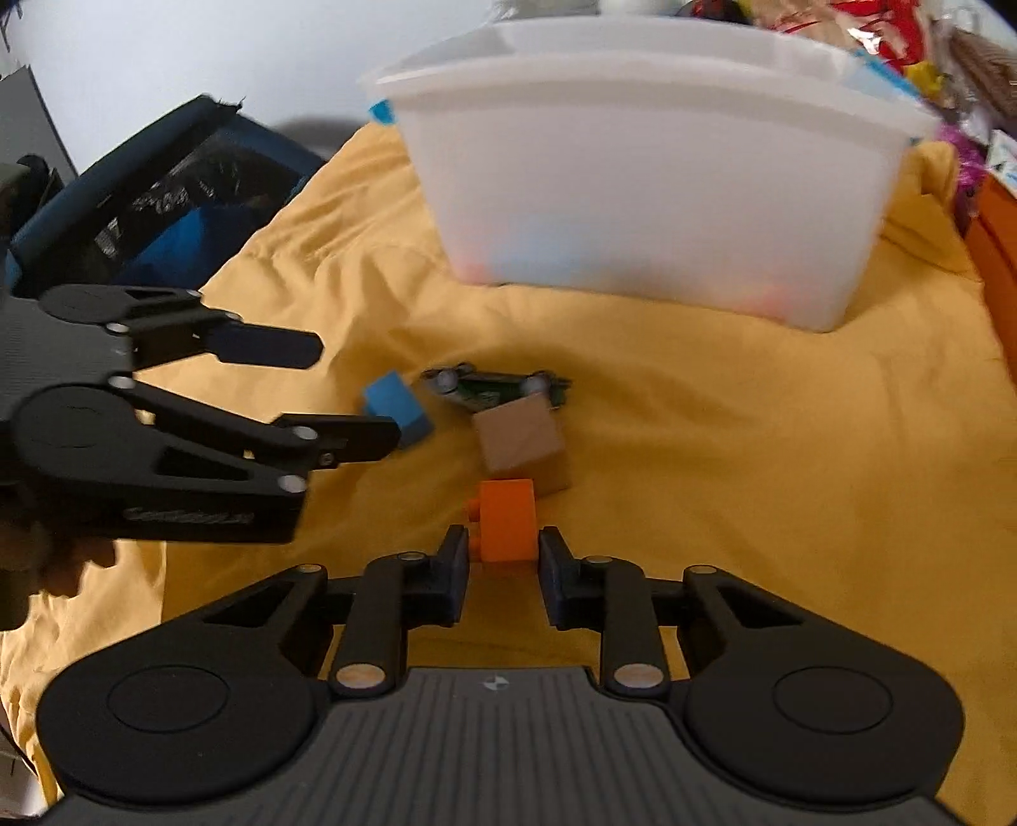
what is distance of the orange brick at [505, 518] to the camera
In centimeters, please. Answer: 13.6 cm
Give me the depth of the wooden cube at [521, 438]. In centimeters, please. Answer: 17.7 cm
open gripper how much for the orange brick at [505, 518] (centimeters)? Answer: 1.7 cm
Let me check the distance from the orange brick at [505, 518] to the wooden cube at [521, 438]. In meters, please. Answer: 0.047 m
